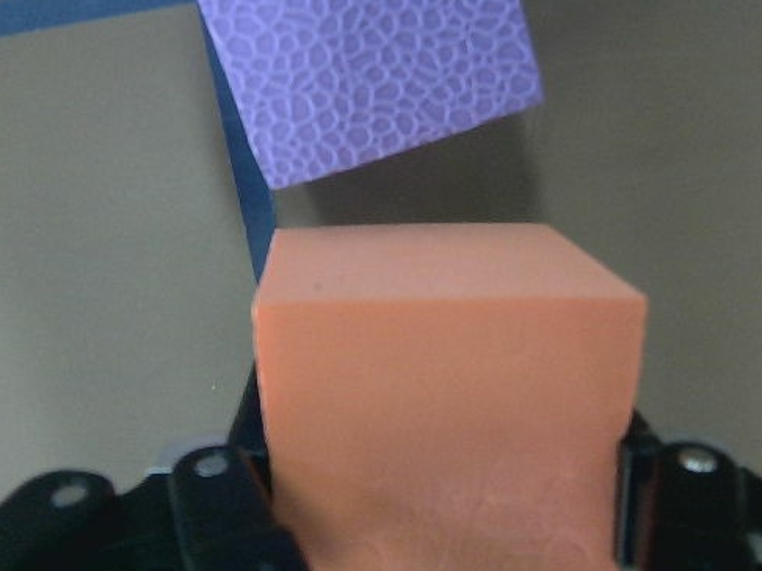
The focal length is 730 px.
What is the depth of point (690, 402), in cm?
23.4
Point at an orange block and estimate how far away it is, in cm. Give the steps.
Position in the image: (447, 366)
Edges: (262, 407), (631, 407)
Size in the image = 631 - 262 = 369 px
Real size: about 5.8 cm
Depth = focal length * real size / size in the image = 730 * 5.8 / 369 = 11.5 cm
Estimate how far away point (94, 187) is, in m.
0.21
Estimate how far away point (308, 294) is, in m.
0.12
